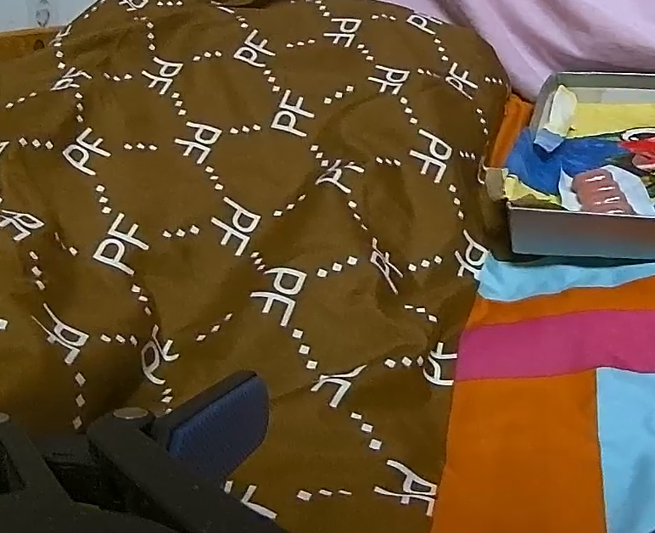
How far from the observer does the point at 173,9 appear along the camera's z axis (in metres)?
0.479

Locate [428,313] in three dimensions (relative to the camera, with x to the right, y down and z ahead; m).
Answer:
(0.055, 0.026, 0.341)

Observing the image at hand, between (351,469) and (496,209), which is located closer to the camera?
(351,469)

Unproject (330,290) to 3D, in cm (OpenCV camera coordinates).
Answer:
(0.1, 1.3, 33.3)

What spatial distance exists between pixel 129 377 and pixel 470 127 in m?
0.300

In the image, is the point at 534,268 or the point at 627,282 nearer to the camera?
the point at 627,282

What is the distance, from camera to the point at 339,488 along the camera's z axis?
24.0 centimetres

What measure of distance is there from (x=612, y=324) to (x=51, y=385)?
0.281 meters

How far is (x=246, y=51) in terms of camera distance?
0.460 meters

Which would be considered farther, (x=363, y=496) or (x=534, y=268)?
(x=534, y=268)

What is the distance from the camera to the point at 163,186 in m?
0.380

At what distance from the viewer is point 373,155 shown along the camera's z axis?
407 mm

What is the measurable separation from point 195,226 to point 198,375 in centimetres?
10.4

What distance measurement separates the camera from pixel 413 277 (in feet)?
1.239

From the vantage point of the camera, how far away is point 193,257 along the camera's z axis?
0.361 m

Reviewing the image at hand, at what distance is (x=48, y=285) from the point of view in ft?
0.912

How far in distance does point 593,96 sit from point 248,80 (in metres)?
0.327
